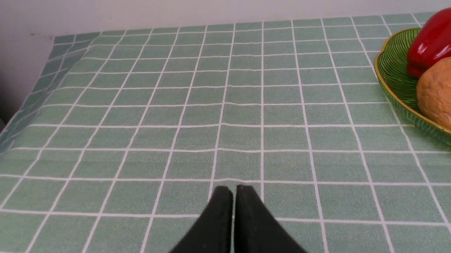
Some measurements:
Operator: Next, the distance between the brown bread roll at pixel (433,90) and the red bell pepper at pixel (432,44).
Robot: 0.095 metres.
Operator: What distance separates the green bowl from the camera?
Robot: 0.424 metres.
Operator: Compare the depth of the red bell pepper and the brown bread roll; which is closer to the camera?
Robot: The brown bread roll.
